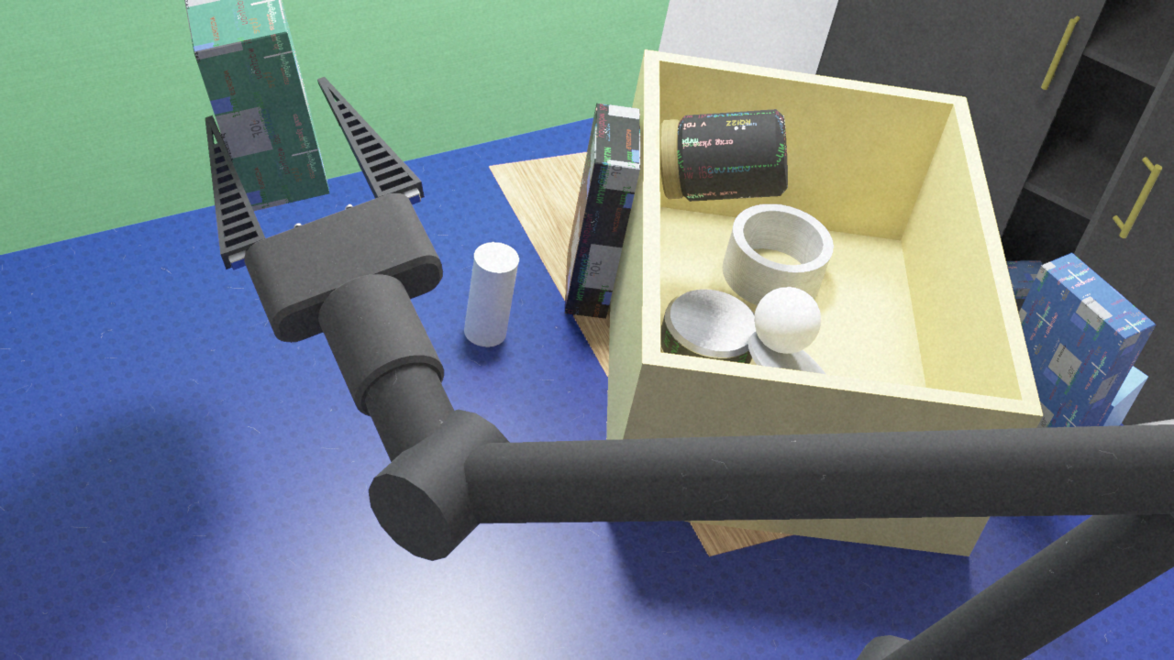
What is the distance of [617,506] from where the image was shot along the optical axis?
848mm

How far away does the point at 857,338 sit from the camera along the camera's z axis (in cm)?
144.7

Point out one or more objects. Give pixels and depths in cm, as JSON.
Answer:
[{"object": "jar", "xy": [724, 156], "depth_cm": 131.2}]

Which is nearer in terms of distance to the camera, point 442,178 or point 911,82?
point 442,178

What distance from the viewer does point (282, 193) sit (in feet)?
3.643

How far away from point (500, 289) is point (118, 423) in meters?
0.325

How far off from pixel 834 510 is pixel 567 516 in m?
0.145

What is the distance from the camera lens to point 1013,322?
48.73 inches

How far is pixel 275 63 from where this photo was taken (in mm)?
1013

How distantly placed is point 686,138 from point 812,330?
0.633 ft

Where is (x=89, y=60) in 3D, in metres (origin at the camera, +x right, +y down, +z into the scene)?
(-0.483, -0.262, 1.535)

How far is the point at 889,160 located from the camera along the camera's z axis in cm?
149.2

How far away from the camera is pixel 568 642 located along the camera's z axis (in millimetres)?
1165

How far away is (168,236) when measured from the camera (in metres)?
1.408

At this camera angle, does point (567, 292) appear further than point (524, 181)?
No

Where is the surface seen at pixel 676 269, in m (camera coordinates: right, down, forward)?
(0.083, -0.056, 1.476)

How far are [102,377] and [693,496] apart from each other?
63.3 centimetres

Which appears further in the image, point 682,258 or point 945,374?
point 682,258
